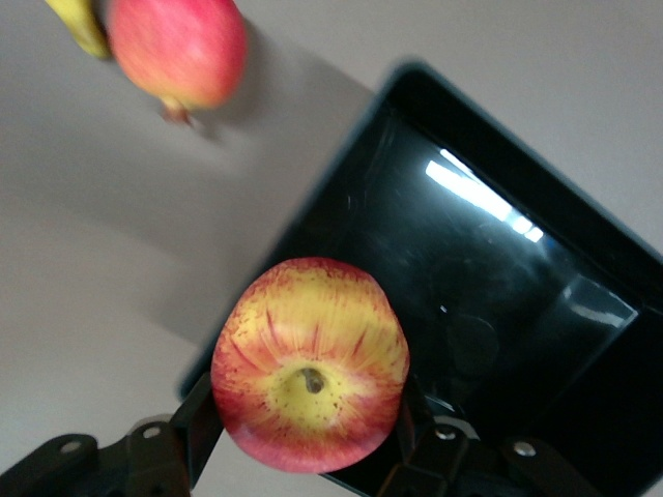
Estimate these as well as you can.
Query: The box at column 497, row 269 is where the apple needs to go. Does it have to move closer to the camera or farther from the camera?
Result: farther
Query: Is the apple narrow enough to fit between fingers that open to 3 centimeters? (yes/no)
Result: no
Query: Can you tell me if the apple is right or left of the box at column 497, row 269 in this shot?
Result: left
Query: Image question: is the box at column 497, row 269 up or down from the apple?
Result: up
